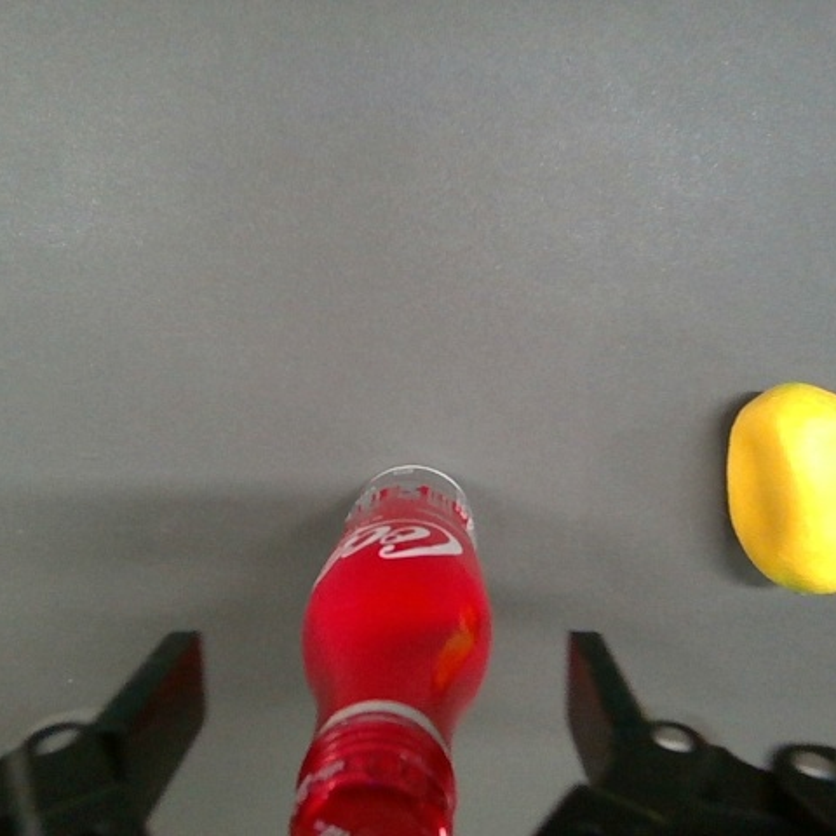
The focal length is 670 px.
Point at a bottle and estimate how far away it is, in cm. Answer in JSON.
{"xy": [397, 622], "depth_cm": 14.9}
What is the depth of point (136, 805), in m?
0.105
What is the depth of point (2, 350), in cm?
28.3
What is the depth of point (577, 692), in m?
0.128
